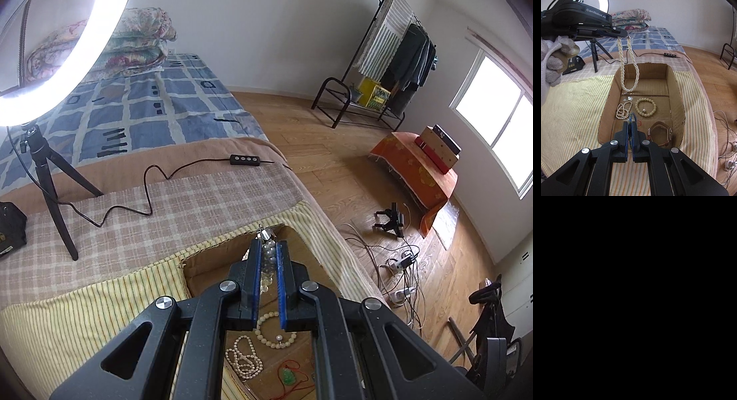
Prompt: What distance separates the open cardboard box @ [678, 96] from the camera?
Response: Around 21.0cm

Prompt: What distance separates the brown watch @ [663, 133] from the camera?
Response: Around 20.7cm

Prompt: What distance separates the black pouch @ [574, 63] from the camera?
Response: Around 42.7cm

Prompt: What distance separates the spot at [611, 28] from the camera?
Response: Around 12.2cm

